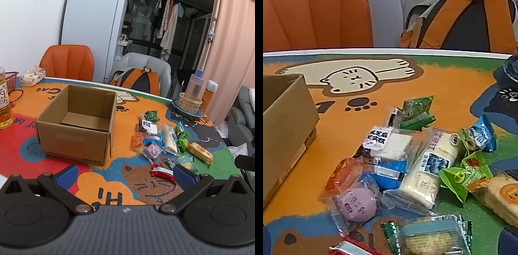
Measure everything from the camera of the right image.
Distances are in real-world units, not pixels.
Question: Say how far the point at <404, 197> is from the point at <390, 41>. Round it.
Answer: 114 centimetres.

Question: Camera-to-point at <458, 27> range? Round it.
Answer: 94 centimetres.

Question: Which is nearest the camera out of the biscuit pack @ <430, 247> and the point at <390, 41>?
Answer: The biscuit pack @ <430, 247>.

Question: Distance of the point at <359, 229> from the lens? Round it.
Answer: 37 centimetres.

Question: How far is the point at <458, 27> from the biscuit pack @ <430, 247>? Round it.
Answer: 76 centimetres.

